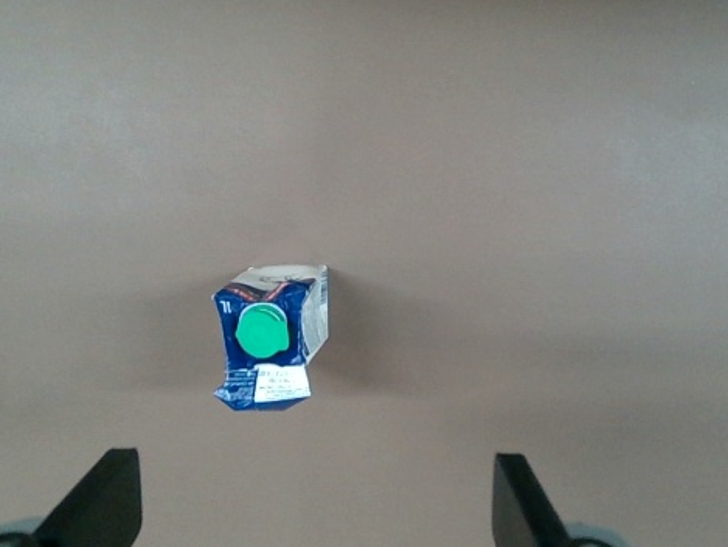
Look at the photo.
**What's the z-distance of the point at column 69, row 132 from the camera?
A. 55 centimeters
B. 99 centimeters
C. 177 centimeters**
A. 55 centimeters

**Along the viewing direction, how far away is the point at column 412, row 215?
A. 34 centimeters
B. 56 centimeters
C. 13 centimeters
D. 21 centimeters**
B. 56 centimeters

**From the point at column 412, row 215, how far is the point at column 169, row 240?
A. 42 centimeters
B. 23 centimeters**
B. 23 centimeters

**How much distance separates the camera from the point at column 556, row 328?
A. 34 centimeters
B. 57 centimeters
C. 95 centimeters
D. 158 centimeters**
B. 57 centimeters

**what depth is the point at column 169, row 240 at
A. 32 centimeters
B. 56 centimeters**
B. 56 centimeters

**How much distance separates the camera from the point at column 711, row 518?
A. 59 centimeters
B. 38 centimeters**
A. 59 centimeters

